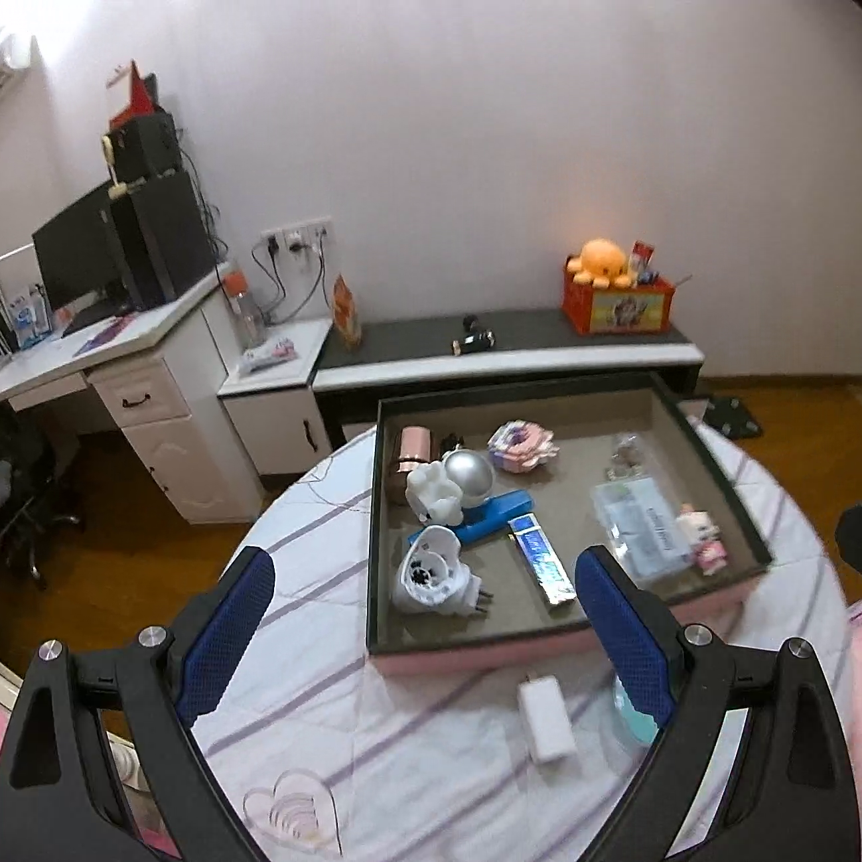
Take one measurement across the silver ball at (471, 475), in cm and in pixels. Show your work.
Physical size ≈ 4.4 cm
Edge pixels: (458, 449), (484, 499)
Size in pixels = sqrt((484 - 458)^2 + (499 - 449)^2) = 56 px
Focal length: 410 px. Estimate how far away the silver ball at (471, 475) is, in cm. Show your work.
Distance from the camera = focal length * physical size / size in pixels = 410 * 4.4 / 56 = 32.2 cm
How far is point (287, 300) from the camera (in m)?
1.309
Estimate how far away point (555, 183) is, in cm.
104.9
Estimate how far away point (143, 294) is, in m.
0.932
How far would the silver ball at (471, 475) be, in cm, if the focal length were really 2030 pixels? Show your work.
Distance from the camera = focal length * physical size / size in pixels = 2030 * 4.4 / 56 = 159.5 cm
